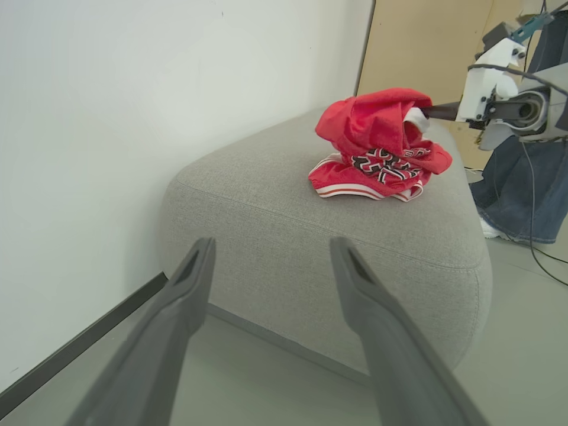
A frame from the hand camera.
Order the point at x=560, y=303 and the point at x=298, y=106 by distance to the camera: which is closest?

Pretty sure it's the point at x=560, y=303.

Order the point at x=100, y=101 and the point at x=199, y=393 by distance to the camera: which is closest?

Pretty sure it's the point at x=100, y=101.

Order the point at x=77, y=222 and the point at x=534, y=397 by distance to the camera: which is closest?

Pretty sure it's the point at x=77, y=222.

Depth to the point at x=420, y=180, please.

43.3 centimetres.

